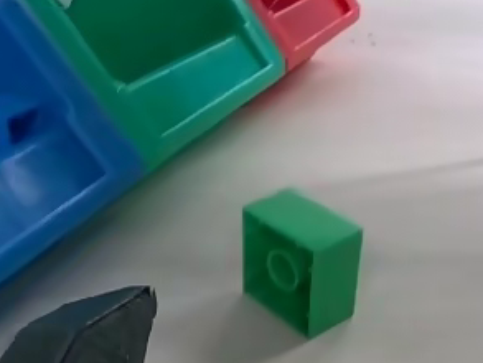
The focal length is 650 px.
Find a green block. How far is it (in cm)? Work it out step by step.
Position in the image: (300, 263)
Endpoints: (302, 195), (302, 334)
Apparent span = 334 - 195 = 139 px
Real span ≈ 4.1 cm
Depth = focal length × real span / apparent span = 650 × 4.1 / 139 = 19.2 cm
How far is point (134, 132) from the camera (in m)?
0.209
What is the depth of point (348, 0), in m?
0.385
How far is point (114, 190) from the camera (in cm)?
19.9
